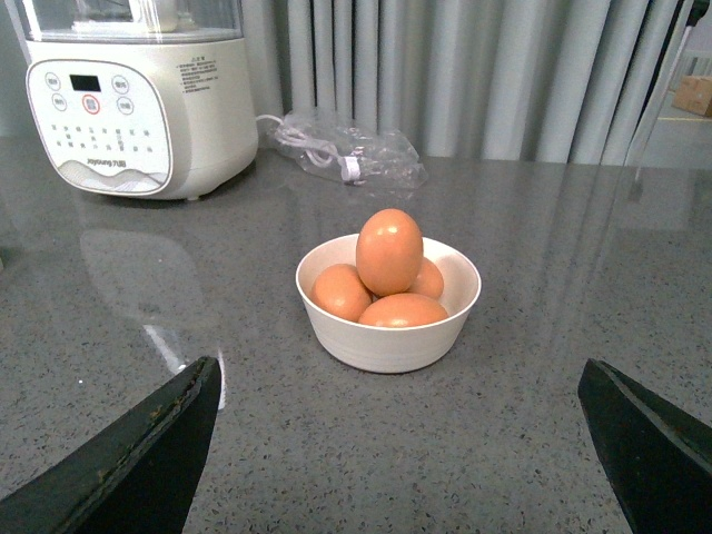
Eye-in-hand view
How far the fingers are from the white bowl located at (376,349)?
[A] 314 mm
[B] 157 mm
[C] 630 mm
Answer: B
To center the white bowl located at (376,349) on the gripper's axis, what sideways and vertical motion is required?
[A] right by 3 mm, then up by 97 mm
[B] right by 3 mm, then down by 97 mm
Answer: B
